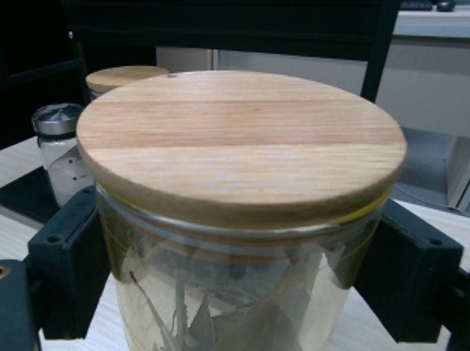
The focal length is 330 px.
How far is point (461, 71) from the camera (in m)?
1.16
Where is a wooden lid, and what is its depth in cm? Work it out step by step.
Position in the image: (227, 149)
Edge pixels: (81, 150), (404, 150)
Size in pixels = 404 - 81 = 323 px
Actual size ~ 6.1 cm
Distance = focal length * actual size / size in pixels = 330 * 6.1 / 323 = 6.2 cm
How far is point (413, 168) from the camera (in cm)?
172.1
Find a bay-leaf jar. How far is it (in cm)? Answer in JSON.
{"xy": [245, 161], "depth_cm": 5.8}
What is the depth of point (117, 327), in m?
0.25
